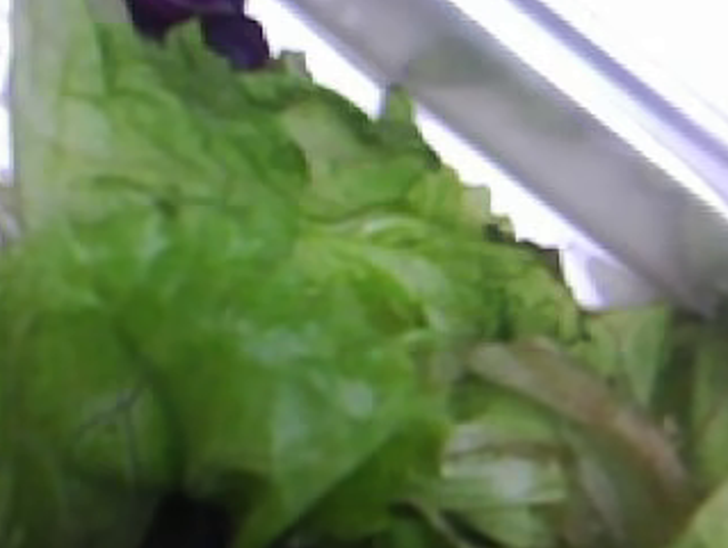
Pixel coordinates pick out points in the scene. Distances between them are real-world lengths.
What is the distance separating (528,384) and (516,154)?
0.030 meters

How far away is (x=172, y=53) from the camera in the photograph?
119 millimetres

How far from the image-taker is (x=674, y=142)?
10.9 centimetres

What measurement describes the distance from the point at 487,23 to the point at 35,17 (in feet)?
0.155

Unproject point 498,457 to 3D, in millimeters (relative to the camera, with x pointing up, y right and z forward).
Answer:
(-19, 14, 118)

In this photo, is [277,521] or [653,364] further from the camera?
[653,364]

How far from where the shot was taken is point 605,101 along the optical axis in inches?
4.46

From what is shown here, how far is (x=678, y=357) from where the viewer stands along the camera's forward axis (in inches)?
5.29

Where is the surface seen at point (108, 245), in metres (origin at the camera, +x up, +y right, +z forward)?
(0.003, -0.026, 0.111)

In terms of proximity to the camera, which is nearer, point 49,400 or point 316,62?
point 49,400

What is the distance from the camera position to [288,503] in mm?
102

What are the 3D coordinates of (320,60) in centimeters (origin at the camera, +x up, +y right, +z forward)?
(2.5, -0.5, 13.3)

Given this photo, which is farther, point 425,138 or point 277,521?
point 425,138

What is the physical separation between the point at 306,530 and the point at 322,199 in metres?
0.039

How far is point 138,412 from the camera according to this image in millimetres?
106

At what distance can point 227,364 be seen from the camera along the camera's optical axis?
0.345 feet

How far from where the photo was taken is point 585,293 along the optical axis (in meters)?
0.139

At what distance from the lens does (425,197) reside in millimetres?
130

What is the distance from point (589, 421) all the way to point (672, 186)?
0.025 m
